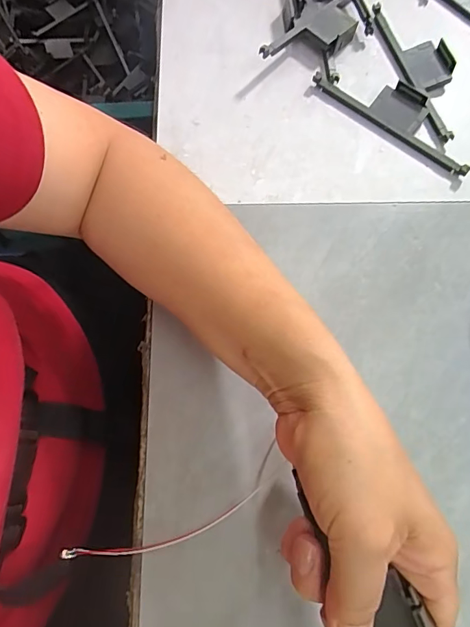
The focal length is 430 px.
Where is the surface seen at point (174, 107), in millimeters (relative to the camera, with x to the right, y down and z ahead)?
(-48, -163, 338)

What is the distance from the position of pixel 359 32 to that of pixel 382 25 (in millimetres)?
22

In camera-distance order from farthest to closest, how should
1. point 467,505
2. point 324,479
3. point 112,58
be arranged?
point 112,58 → point 467,505 → point 324,479

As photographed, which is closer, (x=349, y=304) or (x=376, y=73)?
(x=349, y=304)

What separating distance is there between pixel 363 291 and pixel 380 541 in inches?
6.93

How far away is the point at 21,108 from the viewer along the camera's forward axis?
20.0 centimetres

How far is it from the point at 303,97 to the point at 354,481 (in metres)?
0.30

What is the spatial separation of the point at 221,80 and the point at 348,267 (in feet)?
0.62

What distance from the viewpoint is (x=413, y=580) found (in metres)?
0.17

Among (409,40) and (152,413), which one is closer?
(152,413)

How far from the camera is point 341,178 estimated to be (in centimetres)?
32.0

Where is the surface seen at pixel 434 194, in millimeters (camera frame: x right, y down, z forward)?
(152, -91, 321)

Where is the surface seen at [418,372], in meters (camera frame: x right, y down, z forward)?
(0.122, 0.039, 0.283)

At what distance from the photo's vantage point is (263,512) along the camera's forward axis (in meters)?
0.26

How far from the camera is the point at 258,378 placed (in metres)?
0.22

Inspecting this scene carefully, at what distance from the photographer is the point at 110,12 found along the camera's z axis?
681 millimetres

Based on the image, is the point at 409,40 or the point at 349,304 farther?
the point at 409,40

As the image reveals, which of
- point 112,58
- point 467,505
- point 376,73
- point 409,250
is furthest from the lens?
point 112,58

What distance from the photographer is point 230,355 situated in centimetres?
22.6

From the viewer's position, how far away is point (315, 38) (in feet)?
1.14

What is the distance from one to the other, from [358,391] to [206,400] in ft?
0.40

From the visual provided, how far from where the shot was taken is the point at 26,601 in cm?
27.0

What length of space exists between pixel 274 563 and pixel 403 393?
0.13 m
